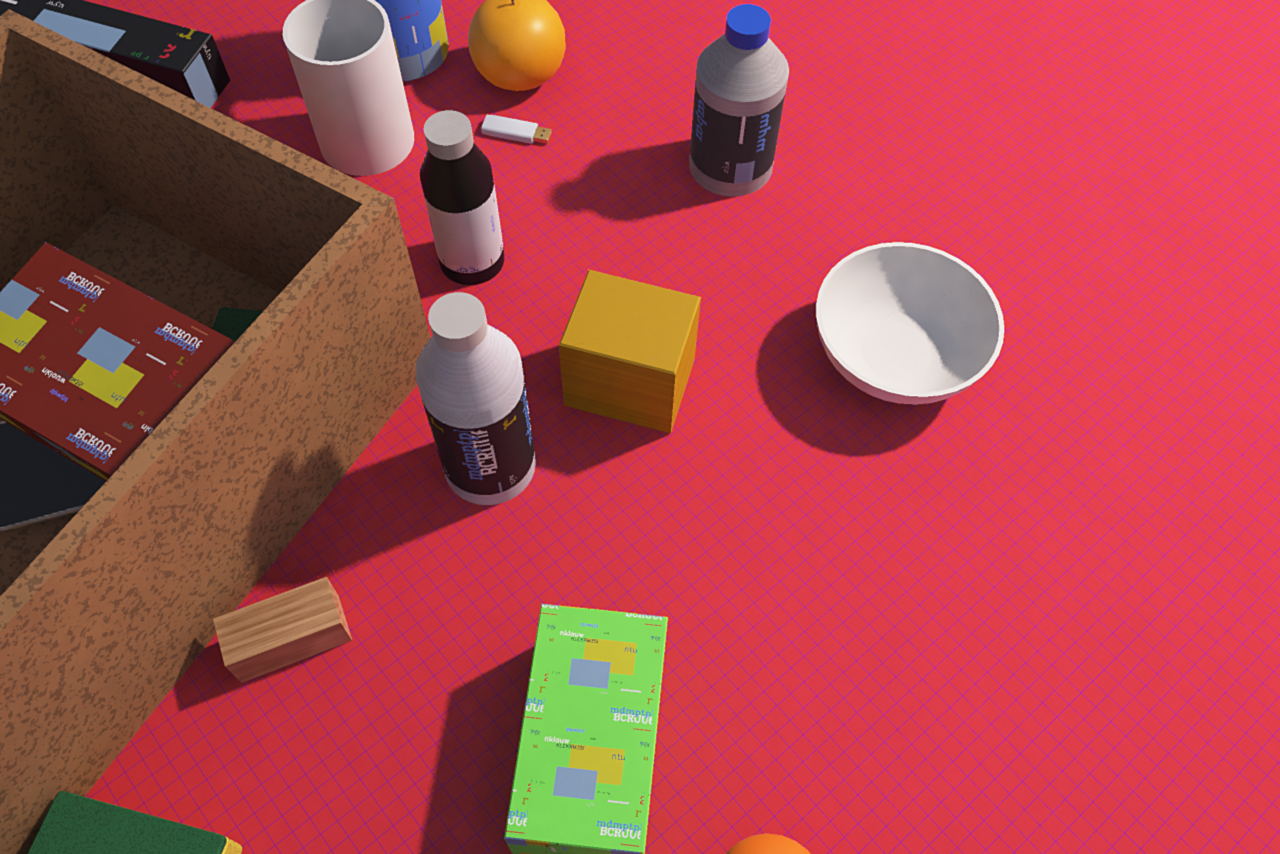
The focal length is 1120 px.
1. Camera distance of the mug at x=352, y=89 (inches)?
31.1 inches.
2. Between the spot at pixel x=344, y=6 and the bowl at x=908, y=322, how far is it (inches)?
18.4 inches.
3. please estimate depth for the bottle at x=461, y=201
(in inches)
29.0 inches.
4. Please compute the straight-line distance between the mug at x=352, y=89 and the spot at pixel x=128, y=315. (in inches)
9.4 inches.
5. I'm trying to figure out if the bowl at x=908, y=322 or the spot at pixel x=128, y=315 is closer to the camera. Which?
The spot at pixel x=128, y=315.
